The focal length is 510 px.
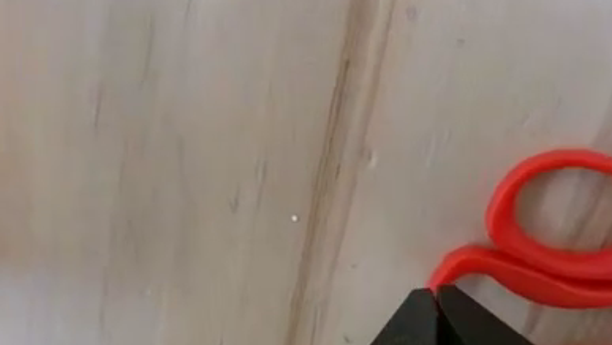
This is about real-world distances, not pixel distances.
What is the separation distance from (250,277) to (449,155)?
0.057 metres

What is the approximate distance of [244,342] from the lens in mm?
133

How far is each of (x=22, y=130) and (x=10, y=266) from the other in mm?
37

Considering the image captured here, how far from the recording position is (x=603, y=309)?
0.356 feet

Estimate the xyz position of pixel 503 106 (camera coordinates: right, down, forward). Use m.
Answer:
(0.042, -0.014, 0.107)

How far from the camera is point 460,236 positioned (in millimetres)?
114

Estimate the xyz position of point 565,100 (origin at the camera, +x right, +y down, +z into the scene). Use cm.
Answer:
(5.5, -1.5, 10.3)

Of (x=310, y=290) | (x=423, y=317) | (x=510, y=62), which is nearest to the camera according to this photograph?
(x=423, y=317)

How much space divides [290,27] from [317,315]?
6.8cm

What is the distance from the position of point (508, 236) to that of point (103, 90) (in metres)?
0.097

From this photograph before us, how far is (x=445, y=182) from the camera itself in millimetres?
113

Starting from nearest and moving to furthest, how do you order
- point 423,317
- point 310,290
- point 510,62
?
point 423,317 → point 510,62 → point 310,290

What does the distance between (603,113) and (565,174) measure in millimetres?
15

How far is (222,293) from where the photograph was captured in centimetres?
13.1

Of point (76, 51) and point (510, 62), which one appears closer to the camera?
point (510, 62)

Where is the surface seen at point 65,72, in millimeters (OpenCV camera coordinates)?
(-54, -22, 128)

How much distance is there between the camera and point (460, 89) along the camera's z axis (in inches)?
4.25

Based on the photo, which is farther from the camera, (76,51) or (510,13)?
(76,51)

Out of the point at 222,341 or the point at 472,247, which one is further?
the point at 222,341

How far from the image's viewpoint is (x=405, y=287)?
120mm

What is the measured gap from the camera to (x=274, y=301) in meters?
0.128

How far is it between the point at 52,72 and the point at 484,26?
0.097 m

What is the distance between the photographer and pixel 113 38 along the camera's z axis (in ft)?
0.407
